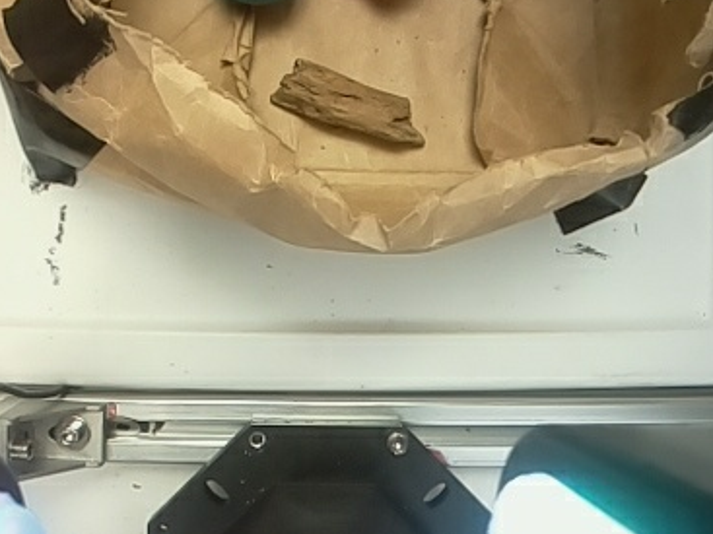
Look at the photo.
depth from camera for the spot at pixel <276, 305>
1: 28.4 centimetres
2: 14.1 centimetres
1
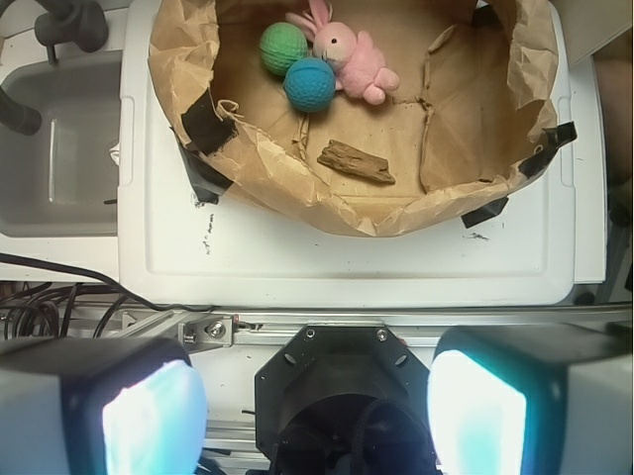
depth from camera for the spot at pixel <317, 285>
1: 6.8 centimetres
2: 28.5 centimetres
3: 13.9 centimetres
2
